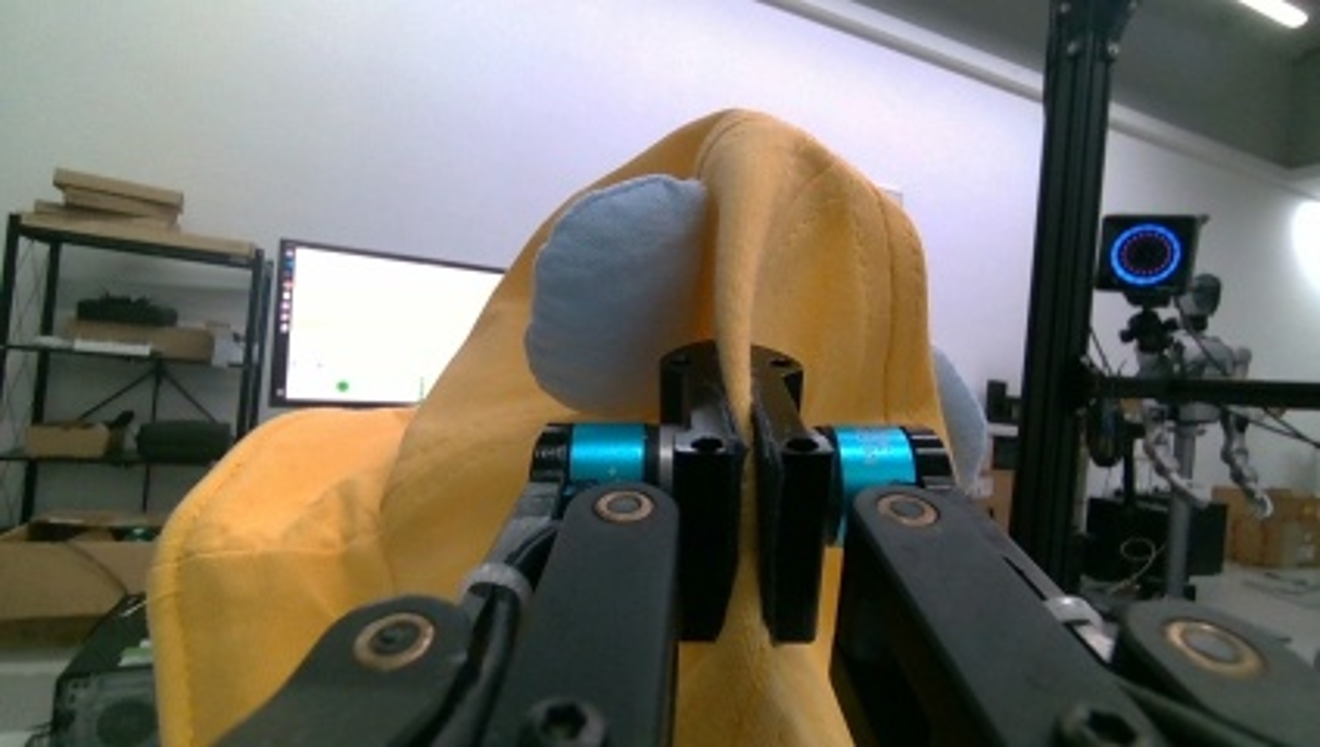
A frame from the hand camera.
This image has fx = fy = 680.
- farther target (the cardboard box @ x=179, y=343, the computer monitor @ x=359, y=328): The cardboard box.
